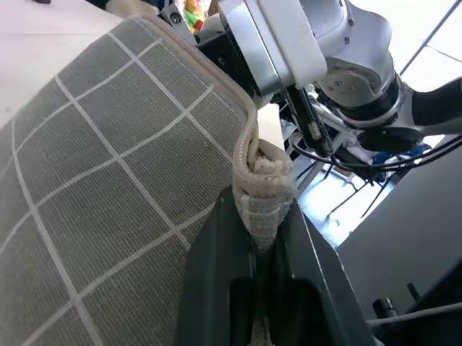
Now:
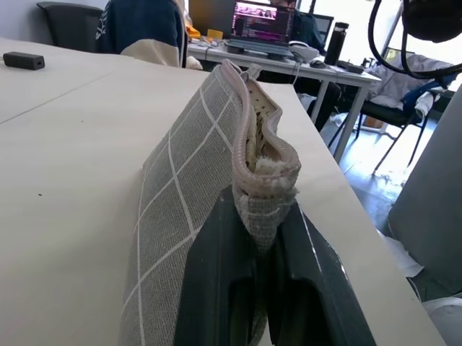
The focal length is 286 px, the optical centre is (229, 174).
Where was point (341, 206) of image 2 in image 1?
hidden
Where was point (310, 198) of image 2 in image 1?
hidden
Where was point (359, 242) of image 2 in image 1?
hidden
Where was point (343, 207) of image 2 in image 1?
hidden
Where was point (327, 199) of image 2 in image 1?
hidden
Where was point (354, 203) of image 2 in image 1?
hidden
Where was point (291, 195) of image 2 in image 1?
on the gripper
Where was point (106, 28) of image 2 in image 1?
out of view
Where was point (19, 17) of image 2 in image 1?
out of view
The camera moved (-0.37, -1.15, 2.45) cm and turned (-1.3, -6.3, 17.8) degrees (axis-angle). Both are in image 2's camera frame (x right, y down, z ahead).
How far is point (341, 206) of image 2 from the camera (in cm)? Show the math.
Same point in image 1: hidden, so can't triangulate
Depth by eye ~ 28.9 cm
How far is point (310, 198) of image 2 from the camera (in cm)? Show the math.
Same point in image 1: hidden, so can't triangulate
Depth by eye ~ 29.2 cm
